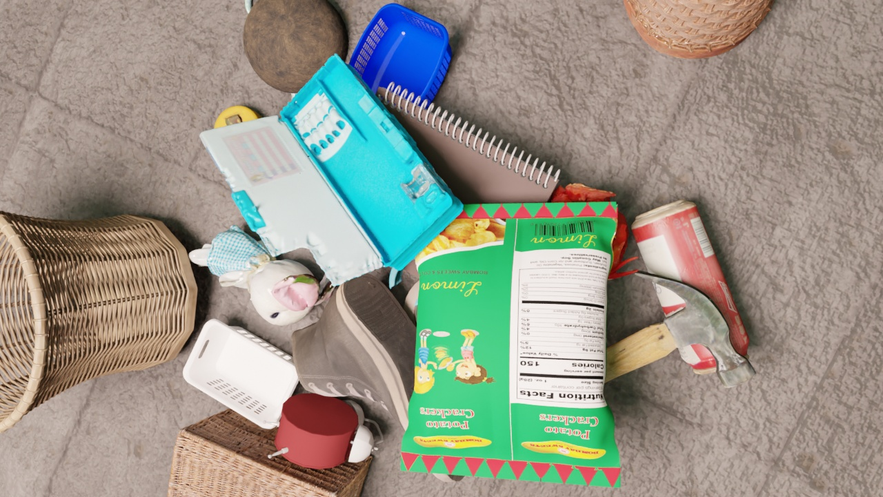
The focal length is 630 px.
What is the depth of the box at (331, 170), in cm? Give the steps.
Opposite edges: (265, 117), (395, 285)
Real size ≈ 20.9 cm
Apparent size = √((395 − 265)² + (285 − 117)²) = 212 px
Distance from the camera = focal length × real size ÷ apparent size = 630 × 20.9 ÷ 212 = 62.1 cm
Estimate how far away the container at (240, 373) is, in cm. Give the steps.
Opposite edges: (195, 343), (289, 397)
Real size ≈ 12.7 cm
Apparent size = √((289 − 195)² + (397 − 343)²) = 108 px
Distance from the camera = focal length × real size ÷ apparent size = 630 × 12.7 ÷ 108 = 74.1 cm
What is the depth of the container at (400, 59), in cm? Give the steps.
Opposite edges: (360, 38), (445, 77)
Real size ≈ 10.5 cm
Apparent size = √((445 − 360)² + (77 − 38)²) = 94 px
Distance from the camera = focal length × real size ÷ apparent size = 630 × 10.5 ÷ 94 = 70.4 cm
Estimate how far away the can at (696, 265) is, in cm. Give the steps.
Opposite edges: (650, 210), (715, 371)
Real size ≈ 17.6 cm
Apparent size = √((715 − 650)² + (371 − 210)²) = 174 px
Distance from the camera = focal length × real size ÷ apparent size = 630 × 17.6 ÷ 174 = 63.7 cm
